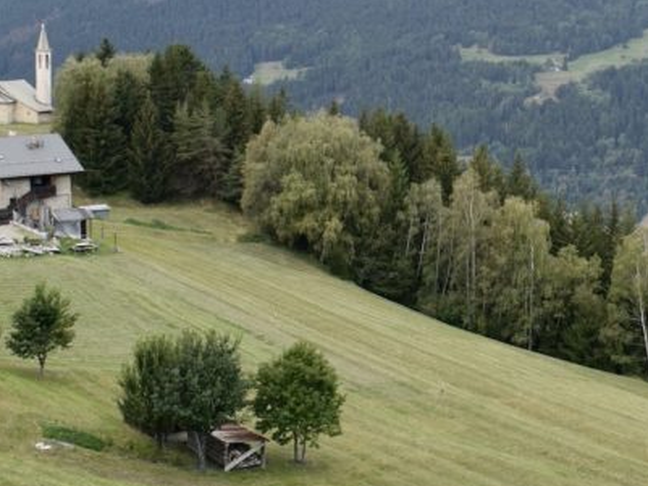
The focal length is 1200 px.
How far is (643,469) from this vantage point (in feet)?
148

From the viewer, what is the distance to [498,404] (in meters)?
53.8

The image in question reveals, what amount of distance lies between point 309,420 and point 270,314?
2697 cm

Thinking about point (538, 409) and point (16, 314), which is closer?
point (16, 314)

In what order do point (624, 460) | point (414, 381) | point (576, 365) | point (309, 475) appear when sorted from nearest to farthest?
1. point (309, 475)
2. point (624, 460)
3. point (414, 381)
4. point (576, 365)

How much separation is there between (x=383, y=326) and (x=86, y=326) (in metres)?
19.6

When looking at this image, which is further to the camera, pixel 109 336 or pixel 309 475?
pixel 109 336

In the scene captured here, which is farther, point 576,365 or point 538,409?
point 576,365

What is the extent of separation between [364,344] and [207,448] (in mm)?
24294

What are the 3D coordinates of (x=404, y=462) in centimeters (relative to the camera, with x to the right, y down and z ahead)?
(282, 746, 4170)

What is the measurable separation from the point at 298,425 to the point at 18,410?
8.51 m

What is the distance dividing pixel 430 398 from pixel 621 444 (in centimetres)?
875

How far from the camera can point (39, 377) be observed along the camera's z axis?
1778 inches

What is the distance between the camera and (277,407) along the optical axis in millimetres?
39003

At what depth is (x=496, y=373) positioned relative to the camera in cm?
6136

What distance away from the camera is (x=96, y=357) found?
49.9 m

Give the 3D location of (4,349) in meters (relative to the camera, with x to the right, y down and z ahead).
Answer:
(-12.25, 4.03, 48.82)

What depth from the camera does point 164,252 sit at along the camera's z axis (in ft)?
253

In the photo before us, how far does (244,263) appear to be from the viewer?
8014 cm

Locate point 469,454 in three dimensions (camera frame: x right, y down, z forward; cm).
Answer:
(531, 762, 4389)

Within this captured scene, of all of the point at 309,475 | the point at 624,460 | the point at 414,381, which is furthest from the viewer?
the point at 414,381

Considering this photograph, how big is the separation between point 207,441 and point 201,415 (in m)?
1.93

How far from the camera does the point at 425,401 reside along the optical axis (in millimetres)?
52472
